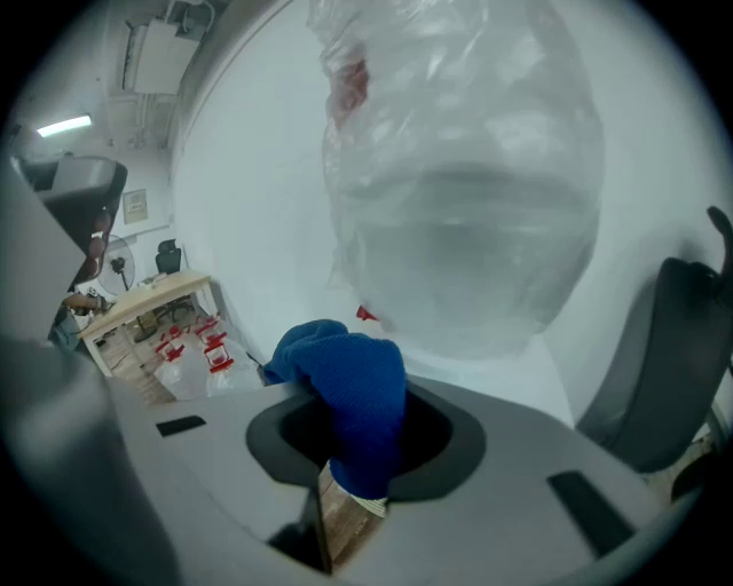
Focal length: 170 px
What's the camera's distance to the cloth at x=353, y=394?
0.071 metres

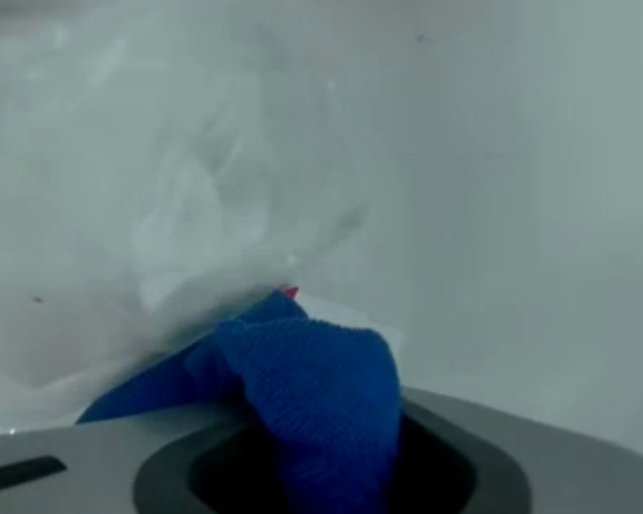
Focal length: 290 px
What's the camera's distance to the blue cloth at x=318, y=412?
0.071 metres

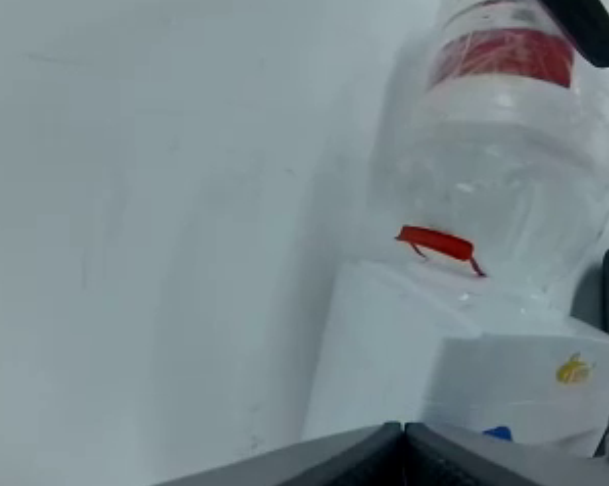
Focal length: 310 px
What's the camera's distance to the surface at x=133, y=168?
0.383 metres

